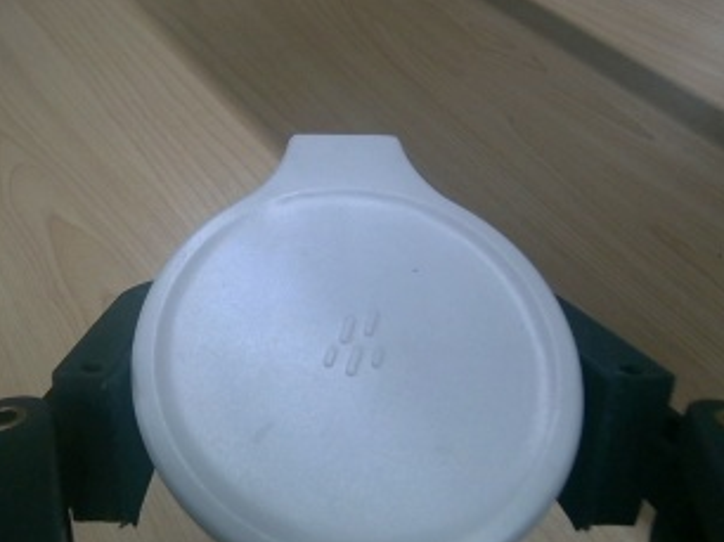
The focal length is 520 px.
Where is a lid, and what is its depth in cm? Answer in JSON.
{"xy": [356, 379], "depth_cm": 8.1}
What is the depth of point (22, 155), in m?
0.387
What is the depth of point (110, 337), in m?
0.087
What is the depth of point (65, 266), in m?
0.331
